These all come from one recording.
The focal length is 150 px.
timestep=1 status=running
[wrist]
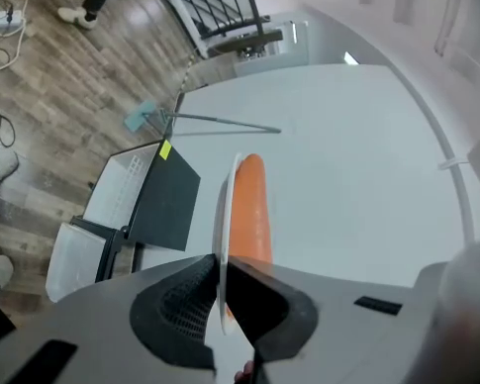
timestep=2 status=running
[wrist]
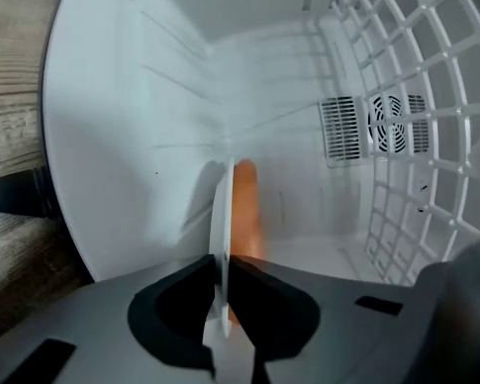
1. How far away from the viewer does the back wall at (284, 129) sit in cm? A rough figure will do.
19
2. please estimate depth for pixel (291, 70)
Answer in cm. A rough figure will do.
17
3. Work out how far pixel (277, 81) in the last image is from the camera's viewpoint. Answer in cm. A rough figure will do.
17
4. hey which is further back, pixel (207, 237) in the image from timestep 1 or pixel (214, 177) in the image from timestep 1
pixel (214, 177) in the image from timestep 1
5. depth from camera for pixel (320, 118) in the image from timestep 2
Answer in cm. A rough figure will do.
18
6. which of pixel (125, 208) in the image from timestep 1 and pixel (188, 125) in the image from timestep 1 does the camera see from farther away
pixel (188, 125) in the image from timestep 1
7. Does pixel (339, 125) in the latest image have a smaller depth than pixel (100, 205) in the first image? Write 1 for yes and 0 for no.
1
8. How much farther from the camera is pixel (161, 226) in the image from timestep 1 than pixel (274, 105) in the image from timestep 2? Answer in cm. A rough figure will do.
34
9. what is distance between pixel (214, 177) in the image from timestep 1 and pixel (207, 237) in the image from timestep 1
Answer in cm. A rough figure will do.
33
